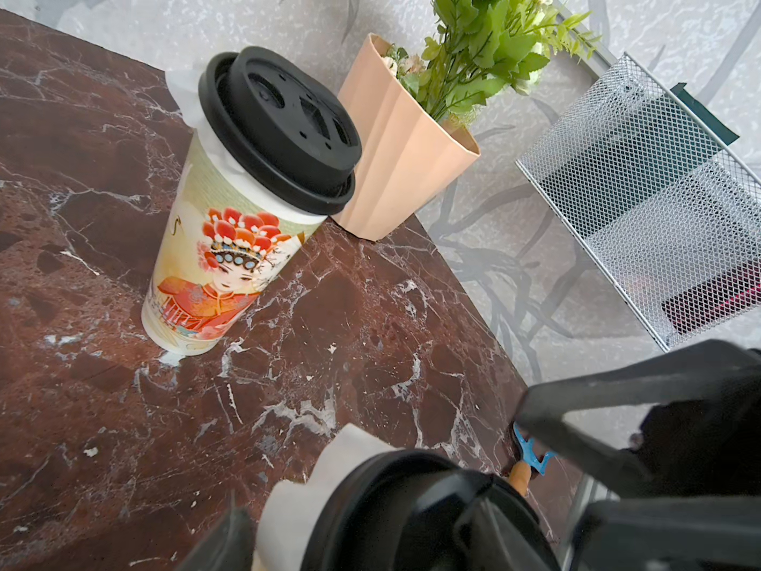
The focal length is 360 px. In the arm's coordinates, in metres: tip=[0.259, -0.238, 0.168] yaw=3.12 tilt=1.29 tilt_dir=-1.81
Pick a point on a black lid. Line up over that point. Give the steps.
Black lid: pixel (280, 122)
Spot straight below the gripper: (358, 525)
Gap right in the image: about -0.053 m
Gap up in the image: about 0.141 m
Image right, in the arm's axes = (cos(yaw), sin(yaw)) = (cos(3.12), sin(3.12)) = (-1.000, 0.022)
Image up, in the arm's axes = (-sin(yaw), cos(yaw)) = (-0.022, -1.000)
Move = gap right * image right + gap up * image up = -0.053 * (-1.000, 0.022) + 0.141 * (-0.022, -1.000) = (0.050, -0.142) m
Goal = tip + move = (0.259, -0.238) + (0.050, -0.142) = (0.309, -0.380) m
Length of the move = sqrt(0.050^2 + (-0.142)^2) = 0.151 m
Already lined up (within 0.02 m)? 0.151 >= 0.02, so no
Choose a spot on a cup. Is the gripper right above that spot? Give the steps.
Cup: pixel (272, 159)
Spot straight below the gripper: (358, 525)
Gap right in the image: about -0.049 m
Gap up in the image: about 0.134 m
Image right, in the arm's axes = (cos(yaw), sin(yaw)) = (cos(3.12), sin(3.12)) = (-1.000, 0.022)
Image up, in the arm's axes = (-sin(yaw), cos(yaw)) = (-0.022, -1.000)
Move = gap right * image right + gap up * image up = -0.049 * (-1.000, 0.022) + 0.134 * (-0.022, -1.000) = (0.046, -0.135) m
Goal = tip + move = (0.259, -0.238) + (0.046, -0.135) = (0.305, -0.373) m
Length of the move = sqrt(0.046^2 + (-0.135)^2) = 0.143 m
Lined up (within 0.02 m)? 0.143 >= 0.02, so no
